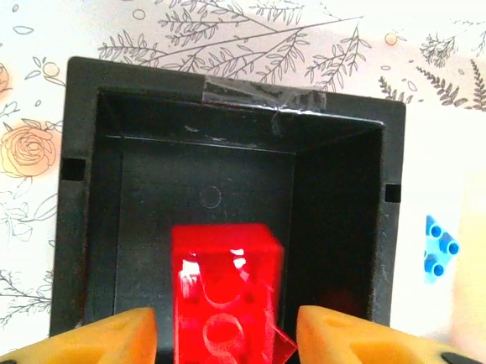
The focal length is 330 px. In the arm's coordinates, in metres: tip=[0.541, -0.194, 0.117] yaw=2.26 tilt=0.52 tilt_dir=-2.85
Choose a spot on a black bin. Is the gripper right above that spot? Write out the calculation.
Black bin: at (84, 252)
Going straight down, the gripper lands at: (191, 266)
Gap right in the picture ≈ -0.042 m
Gap up in the picture ≈ 0.020 m
Picture right, in the arm's axes = (cos(yaw), sin(yaw)) = (cos(2.26), sin(2.26)) = (-0.636, 0.772)
Picture up, in the arm's axes = (-sin(yaw), cos(yaw)) = (-0.772, -0.636)
Move = gap right × picture right + gap up × picture up = -0.042 × (-0.636, 0.772) + 0.020 × (-0.772, -0.636) = (0.011, -0.045) m
Goal = tip + move = (0.541, -0.194) + (0.011, -0.045) = (0.552, -0.239) m
Length of the move = √(0.011² + (-0.045)²) = 0.046 m
Lined up (within 0.02 m)? 0.046 ≥ 0.02, so no
